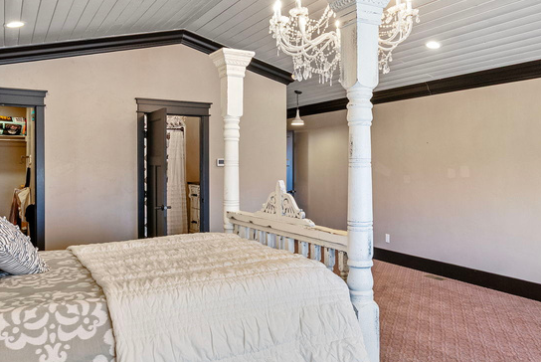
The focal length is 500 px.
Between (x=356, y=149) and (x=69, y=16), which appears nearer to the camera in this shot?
(x=356, y=149)

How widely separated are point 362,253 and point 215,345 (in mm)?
756

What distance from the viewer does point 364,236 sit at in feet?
7.34

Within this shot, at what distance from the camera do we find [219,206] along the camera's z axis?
593cm

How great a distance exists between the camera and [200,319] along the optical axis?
191cm

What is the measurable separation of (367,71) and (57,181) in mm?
3960

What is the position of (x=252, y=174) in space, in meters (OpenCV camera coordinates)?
(-0.21, -0.09, 6.04)

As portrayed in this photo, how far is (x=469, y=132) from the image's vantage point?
5218mm

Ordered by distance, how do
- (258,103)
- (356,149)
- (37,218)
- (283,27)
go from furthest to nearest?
(258,103) → (37,218) → (283,27) → (356,149)

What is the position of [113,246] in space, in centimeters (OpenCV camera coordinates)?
(-86, 35, 282)

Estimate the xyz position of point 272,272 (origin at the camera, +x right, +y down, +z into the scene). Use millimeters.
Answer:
(14, 388, 2152)

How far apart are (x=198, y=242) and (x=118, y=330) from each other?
3.87 ft

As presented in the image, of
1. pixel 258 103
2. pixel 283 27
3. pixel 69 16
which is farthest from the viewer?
pixel 258 103

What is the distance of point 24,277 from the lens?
2145 millimetres

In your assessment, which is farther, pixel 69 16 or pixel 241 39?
pixel 241 39

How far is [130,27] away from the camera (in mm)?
4981

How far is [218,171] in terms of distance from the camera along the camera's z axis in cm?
590

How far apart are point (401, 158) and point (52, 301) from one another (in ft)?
16.4

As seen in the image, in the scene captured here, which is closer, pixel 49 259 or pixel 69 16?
pixel 49 259

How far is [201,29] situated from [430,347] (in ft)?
12.5

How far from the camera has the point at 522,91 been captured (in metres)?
4.67

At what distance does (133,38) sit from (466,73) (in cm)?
357

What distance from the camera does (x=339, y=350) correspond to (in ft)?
7.04
